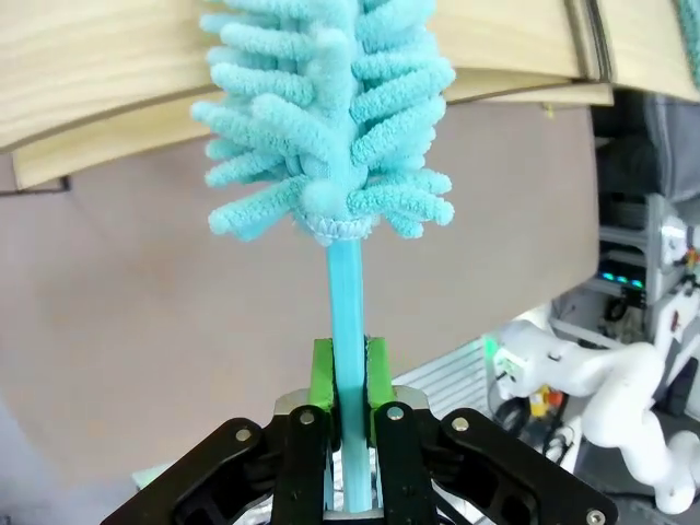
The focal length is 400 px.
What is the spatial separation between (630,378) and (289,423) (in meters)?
0.814

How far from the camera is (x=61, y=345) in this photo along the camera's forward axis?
399 mm

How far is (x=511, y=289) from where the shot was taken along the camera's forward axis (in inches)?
28.38

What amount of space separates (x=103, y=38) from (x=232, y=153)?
0.076 meters

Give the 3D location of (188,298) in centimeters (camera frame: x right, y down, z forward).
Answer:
(-20.3, 3.7, 46.7)

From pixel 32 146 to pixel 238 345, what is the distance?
358 mm

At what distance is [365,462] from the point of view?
0.127 metres

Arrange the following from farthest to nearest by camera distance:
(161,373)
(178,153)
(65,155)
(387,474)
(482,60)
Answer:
(161,373), (178,153), (65,155), (482,60), (387,474)

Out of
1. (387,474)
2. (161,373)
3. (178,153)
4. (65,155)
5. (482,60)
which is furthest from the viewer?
(161,373)

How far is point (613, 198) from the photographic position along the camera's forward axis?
202.0 centimetres

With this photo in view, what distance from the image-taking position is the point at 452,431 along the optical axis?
100 mm

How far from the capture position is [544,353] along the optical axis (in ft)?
2.735

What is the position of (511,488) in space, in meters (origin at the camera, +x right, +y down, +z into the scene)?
(0.040, 0.056, 0.084)

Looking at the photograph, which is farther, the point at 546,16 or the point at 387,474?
the point at 546,16

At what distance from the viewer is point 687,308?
1.610m

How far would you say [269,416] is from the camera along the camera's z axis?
54.9 cm

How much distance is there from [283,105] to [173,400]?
1.649ft

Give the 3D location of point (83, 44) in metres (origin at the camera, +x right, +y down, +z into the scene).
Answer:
(-0.097, -0.081, 0.104)

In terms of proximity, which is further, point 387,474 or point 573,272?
point 573,272

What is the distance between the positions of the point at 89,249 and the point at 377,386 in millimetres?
429

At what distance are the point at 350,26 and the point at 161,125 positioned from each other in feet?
0.806

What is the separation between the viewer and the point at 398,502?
7.8 cm

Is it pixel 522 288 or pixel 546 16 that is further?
pixel 522 288
